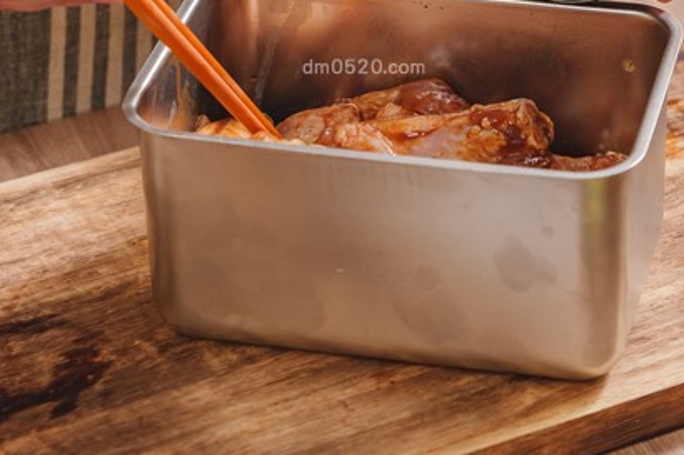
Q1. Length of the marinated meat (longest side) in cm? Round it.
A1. 15

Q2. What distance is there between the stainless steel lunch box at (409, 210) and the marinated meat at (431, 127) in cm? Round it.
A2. 7

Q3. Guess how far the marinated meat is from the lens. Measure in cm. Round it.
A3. 98

